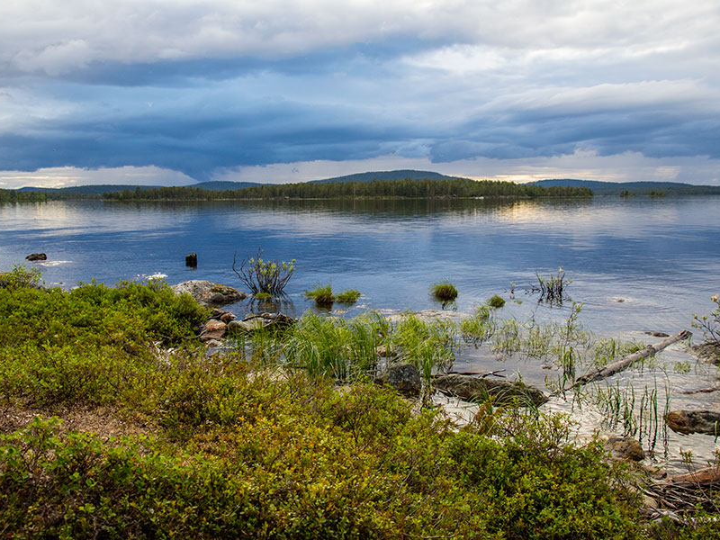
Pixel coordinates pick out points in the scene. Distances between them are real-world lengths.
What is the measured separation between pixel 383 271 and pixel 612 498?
87.6ft

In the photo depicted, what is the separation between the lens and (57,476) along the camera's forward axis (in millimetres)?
4026

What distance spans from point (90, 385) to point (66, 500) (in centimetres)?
286

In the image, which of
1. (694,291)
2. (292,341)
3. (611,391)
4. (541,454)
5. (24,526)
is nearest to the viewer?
(24,526)

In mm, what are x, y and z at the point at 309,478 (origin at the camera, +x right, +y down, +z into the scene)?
(-457, 1875, 4434)

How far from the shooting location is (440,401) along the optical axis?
411 inches

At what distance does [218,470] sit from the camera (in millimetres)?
4359

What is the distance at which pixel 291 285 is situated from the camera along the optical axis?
27.4m

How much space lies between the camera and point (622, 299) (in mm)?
22313

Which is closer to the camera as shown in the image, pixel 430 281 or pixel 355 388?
pixel 355 388

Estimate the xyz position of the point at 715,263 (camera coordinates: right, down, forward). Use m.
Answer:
(24.52, -0.46, 33.71)

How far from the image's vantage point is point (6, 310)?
463 inches

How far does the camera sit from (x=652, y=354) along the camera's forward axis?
1293 centimetres

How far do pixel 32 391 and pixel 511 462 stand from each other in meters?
6.03

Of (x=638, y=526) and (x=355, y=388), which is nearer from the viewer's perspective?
(x=638, y=526)

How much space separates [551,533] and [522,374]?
7804 millimetres

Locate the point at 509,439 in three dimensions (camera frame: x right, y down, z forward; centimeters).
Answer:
(192, 218, 629)

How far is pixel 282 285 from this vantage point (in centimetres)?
2476

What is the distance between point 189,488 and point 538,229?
66664 millimetres

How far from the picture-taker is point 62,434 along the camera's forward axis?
499cm

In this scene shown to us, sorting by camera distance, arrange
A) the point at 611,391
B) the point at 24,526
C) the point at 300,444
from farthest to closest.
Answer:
the point at 611,391 > the point at 300,444 > the point at 24,526

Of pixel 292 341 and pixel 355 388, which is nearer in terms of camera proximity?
pixel 355 388

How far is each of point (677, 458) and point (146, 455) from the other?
8.00 m
